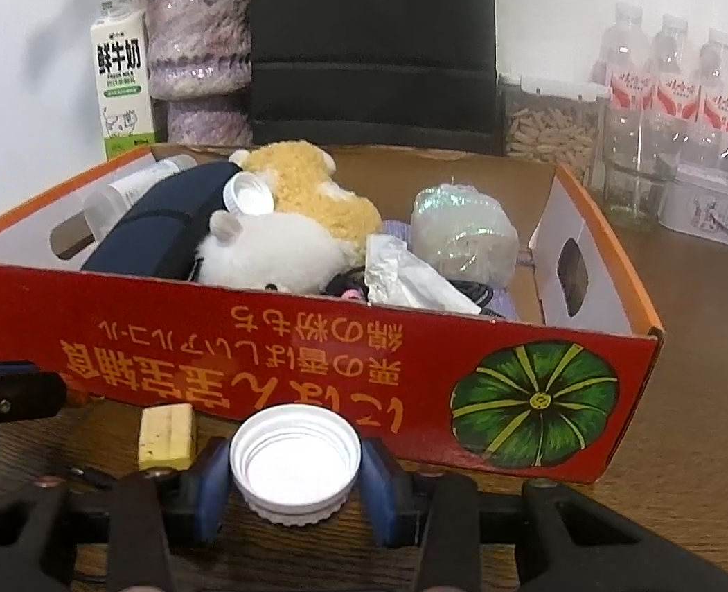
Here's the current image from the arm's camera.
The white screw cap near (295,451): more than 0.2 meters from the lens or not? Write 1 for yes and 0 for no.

0

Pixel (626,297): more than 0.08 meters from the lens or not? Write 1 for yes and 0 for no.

1

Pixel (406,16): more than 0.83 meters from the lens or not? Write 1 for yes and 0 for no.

0

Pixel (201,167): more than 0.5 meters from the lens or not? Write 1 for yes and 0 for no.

0

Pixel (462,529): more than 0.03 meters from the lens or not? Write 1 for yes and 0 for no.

1

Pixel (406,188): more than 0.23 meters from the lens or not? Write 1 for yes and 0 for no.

1

